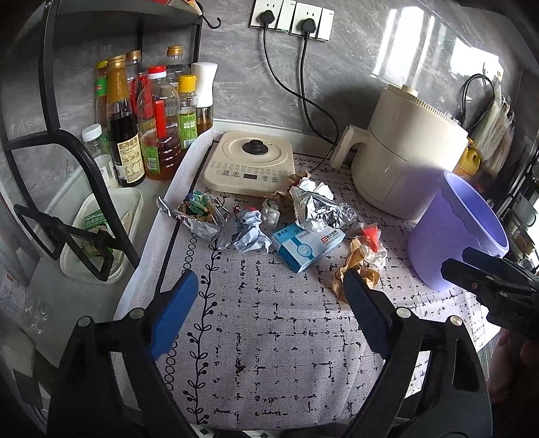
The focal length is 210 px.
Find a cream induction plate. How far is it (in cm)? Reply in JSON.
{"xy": [251, 162], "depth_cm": 40.5}
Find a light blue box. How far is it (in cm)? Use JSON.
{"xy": [308, 243], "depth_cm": 29.1}
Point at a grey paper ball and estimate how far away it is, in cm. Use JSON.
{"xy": [247, 230], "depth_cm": 26.3}
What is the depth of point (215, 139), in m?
0.495
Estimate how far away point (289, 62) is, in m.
0.380
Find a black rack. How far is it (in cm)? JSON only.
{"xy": [93, 168], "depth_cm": 11.2}
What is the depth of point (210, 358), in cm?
18.2
